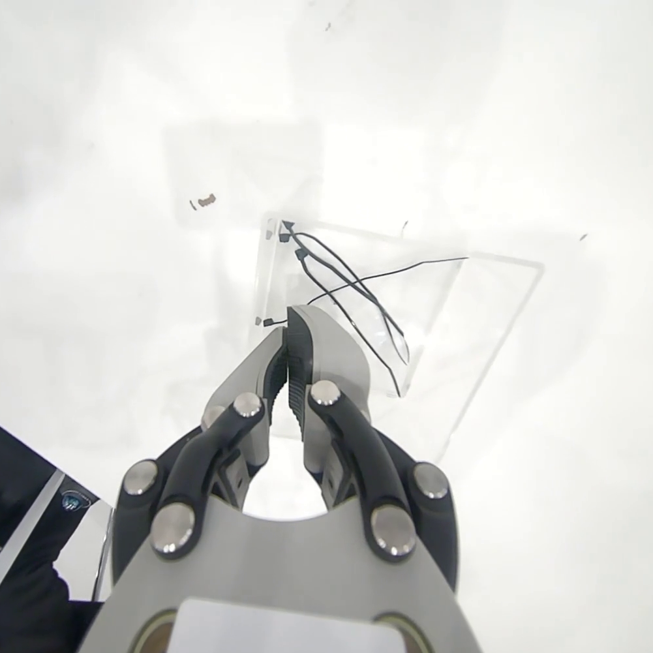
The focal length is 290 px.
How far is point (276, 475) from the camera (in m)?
0.204
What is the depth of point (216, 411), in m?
0.088
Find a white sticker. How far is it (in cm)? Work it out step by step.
Pixel: (220, 644)
Opposite edges: (169, 643), (403, 643)
Span in the image = 403 − 169 = 234 px
Actual span ≈ 3.5 cm
Depth = focal length × actual span ÷ span in the image = 290 × 3.5 ÷ 234 = 4.3 cm
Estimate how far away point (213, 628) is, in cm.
4.5
